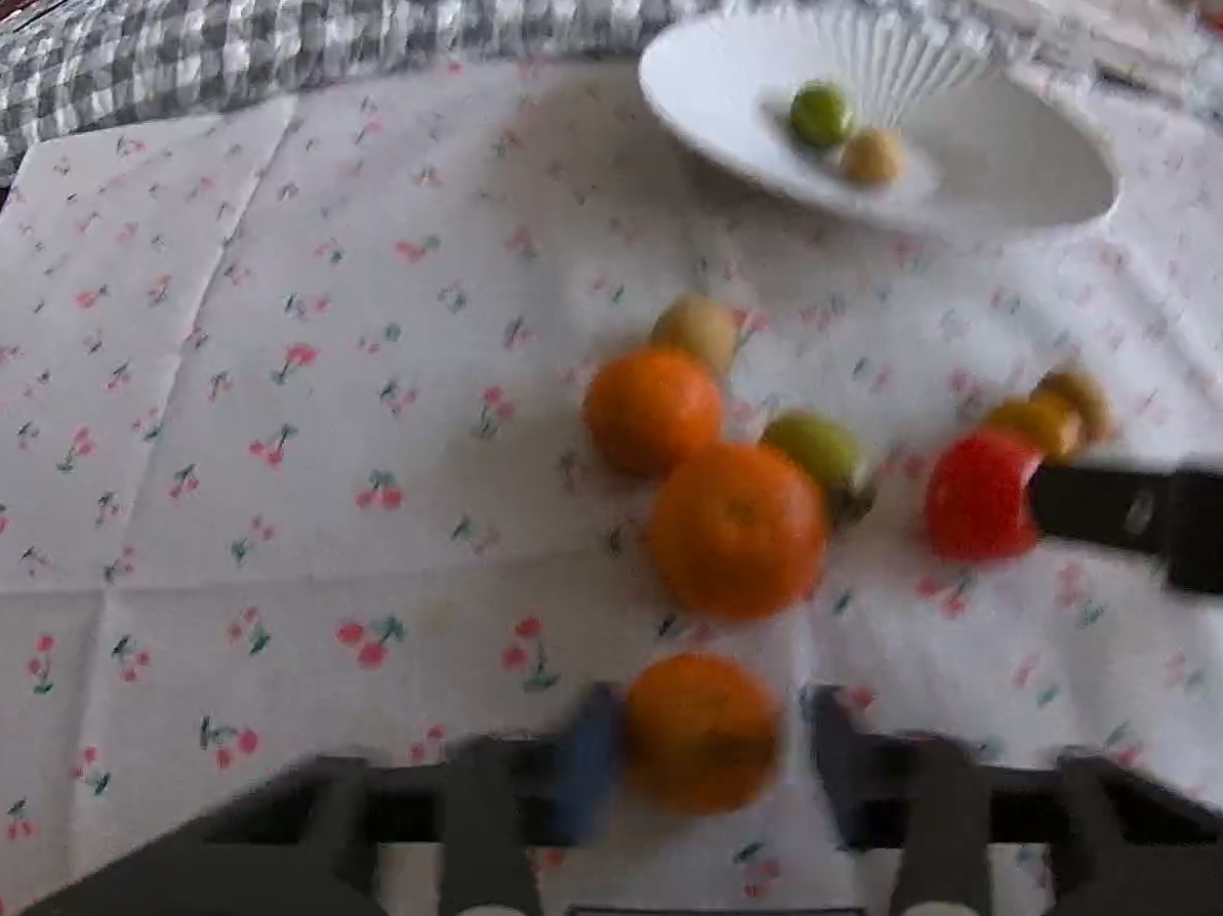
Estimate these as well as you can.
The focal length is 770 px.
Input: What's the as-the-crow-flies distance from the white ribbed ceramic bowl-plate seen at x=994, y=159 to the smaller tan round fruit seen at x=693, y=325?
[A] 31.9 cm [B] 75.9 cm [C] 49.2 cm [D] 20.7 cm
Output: D
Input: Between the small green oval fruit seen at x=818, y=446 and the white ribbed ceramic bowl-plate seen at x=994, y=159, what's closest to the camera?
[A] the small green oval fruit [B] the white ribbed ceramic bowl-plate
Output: A
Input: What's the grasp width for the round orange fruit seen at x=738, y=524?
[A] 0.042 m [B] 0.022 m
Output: A
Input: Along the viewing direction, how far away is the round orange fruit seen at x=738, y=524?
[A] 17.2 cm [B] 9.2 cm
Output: A
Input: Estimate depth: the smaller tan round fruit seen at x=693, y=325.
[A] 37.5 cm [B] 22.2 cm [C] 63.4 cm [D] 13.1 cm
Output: B
